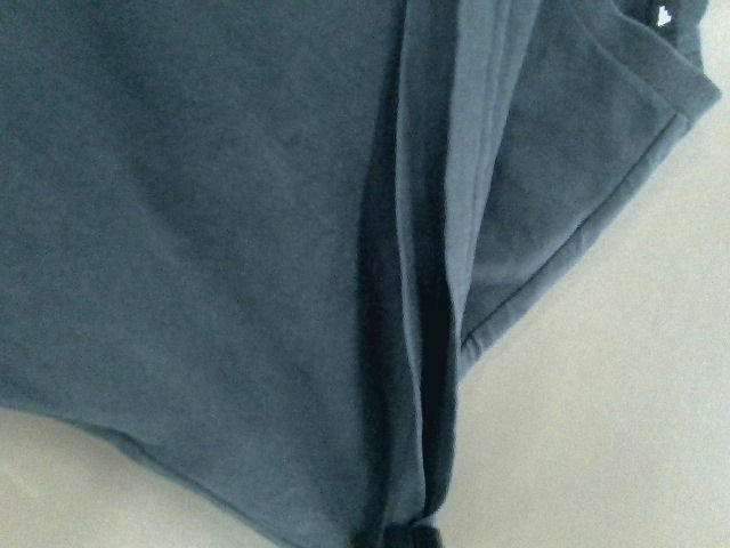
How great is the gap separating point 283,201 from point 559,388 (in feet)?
0.412

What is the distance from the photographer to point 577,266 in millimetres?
200

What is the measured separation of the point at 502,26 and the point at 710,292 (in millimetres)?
140

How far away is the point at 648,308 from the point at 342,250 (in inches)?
5.09

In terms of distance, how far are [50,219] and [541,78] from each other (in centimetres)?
16.9

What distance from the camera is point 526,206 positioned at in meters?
0.189

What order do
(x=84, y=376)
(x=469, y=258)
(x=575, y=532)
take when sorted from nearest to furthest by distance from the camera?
(x=84, y=376) < (x=469, y=258) < (x=575, y=532)

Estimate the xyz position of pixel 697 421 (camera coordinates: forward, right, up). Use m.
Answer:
(0.223, 0.140, -0.063)

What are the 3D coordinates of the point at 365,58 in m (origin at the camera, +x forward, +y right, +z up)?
(0.171, 0.000, 0.069)

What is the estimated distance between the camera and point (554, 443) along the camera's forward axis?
203mm

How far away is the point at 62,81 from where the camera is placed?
0.155 m

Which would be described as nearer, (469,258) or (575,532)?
(469,258)

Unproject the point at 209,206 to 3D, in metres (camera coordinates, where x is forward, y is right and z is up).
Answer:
(0.163, -0.049, 0.020)

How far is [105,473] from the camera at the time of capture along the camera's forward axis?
16.2 cm

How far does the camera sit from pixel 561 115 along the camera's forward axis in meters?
0.192

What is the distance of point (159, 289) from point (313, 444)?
0.218 ft

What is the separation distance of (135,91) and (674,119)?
190mm

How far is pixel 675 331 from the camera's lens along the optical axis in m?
0.216

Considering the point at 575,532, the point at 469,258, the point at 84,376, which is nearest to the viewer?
the point at 84,376

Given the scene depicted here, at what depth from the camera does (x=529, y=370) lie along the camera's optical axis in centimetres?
19.8

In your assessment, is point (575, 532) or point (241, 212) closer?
point (241, 212)

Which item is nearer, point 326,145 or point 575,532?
point 326,145

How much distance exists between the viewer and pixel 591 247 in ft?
0.660
